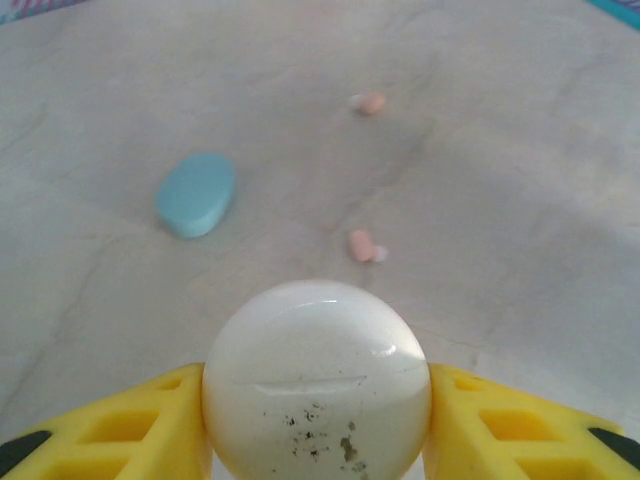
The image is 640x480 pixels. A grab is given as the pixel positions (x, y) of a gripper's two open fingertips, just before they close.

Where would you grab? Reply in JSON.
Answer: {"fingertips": [[142, 236], [250, 172]]}

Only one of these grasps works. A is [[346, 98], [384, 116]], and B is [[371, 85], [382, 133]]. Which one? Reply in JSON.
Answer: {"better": "B", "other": "slips"}

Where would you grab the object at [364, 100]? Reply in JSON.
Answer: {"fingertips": [[361, 129], [372, 87]]}

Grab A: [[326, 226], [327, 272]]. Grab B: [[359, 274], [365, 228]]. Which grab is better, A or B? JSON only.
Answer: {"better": "B", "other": "misses"}

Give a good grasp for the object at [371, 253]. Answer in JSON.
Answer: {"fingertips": [[347, 271], [380, 235]]}

